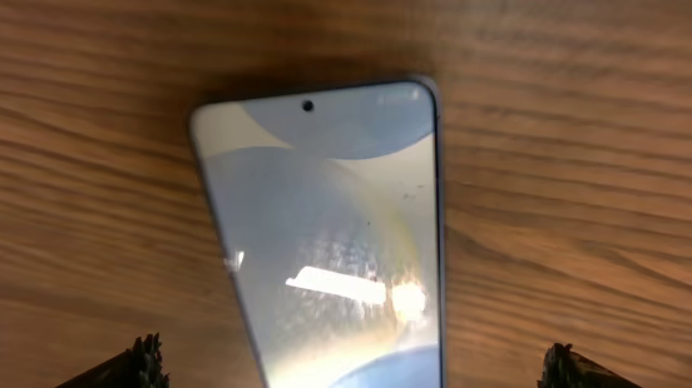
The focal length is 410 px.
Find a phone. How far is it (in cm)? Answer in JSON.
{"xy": [319, 160], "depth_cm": 12.1}
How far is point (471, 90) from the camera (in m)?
0.123
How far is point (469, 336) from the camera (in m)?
0.166
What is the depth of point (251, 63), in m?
0.120
